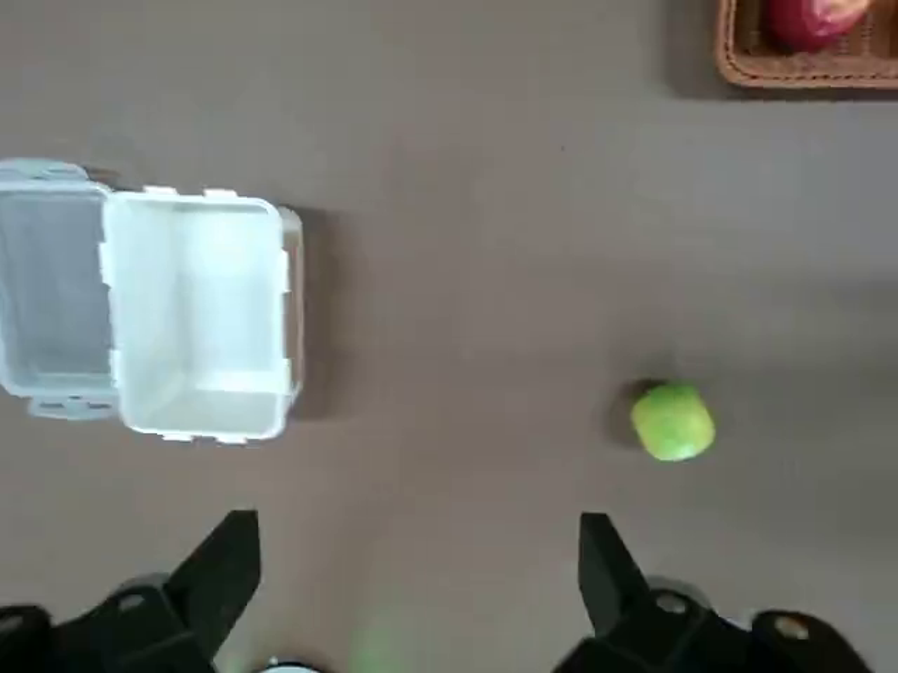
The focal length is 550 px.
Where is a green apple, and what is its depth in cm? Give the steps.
Position in the image: (671, 419)
Edge pixels: (655, 387), (690, 457)
Span in the image = √((690 − 655)² + (457 − 387)²) = 78 px
Real span ≈ 7.9 cm
Depth = focal length × real span / span in the image = 550 × 7.9 / 78 = 55.7 cm
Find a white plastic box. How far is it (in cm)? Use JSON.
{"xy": [198, 269], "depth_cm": 56.7}
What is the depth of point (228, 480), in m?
0.63
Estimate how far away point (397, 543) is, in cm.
65.0
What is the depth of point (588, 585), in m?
0.13
